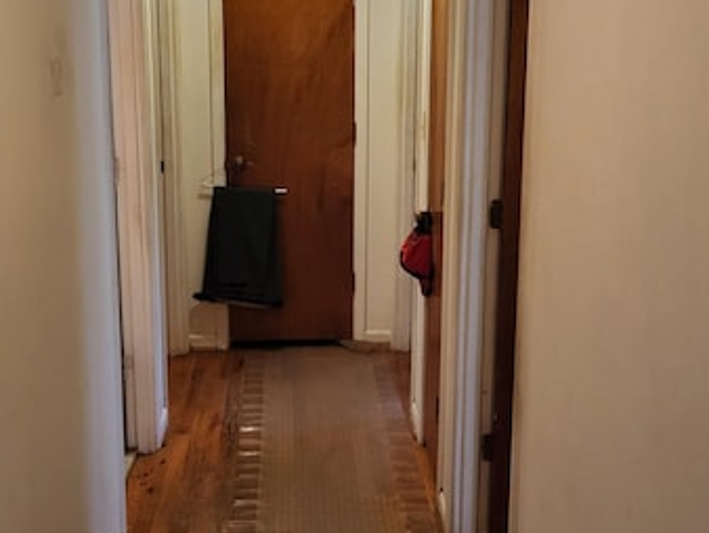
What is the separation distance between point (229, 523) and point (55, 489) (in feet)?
3.81

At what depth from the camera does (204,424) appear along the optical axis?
12.6 feet

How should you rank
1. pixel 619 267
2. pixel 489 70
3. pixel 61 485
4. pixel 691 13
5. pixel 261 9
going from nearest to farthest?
pixel 691 13 → pixel 619 267 → pixel 61 485 → pixel 489 70 → pixel 261 9

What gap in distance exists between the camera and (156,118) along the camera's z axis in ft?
12.6

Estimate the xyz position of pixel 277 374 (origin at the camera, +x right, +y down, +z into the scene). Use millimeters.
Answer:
(-353, 498, 4380)

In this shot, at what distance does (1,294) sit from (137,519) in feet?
5.67

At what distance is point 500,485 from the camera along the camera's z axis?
2939mm

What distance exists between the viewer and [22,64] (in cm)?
174

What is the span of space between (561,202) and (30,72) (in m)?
1.03

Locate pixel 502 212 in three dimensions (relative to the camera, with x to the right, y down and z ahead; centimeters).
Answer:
(42, -15, 266)

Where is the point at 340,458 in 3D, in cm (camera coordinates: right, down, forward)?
(-5, 72, 357)

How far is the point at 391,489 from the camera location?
3349mm

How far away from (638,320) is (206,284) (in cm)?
336

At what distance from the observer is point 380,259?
15.1 ft

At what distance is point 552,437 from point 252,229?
2.81 m

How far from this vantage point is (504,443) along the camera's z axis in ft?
9.41

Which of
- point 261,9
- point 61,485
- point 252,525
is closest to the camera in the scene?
point 61,485

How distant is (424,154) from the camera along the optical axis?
3394 millimetres

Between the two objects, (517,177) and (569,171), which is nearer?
(569,171)

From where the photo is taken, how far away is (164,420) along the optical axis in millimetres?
3733

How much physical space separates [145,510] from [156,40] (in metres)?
1.92

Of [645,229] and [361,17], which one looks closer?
[645,229]

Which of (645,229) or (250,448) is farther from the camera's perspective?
(250,448)
